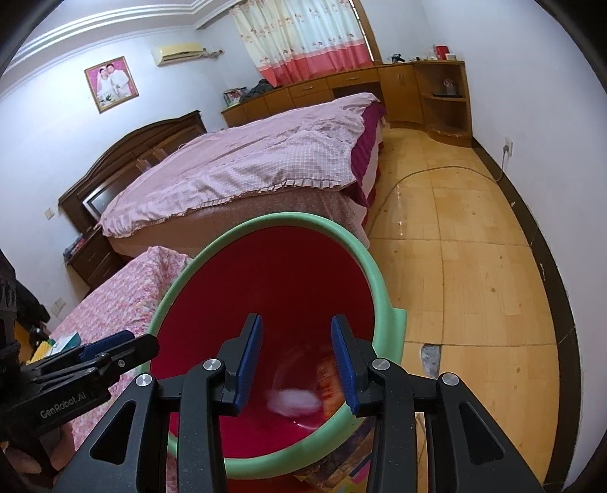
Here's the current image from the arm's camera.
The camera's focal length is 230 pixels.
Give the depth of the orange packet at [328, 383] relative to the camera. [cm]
Approx. 32.1 cm
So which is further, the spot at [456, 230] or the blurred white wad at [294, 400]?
The spot at [456, 230]
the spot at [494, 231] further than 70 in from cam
No
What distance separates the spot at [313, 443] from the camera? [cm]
Approx. 9.9 cm
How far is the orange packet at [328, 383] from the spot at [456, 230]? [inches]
Approx. 38.7 in
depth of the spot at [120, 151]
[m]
Approx. 1.671 m
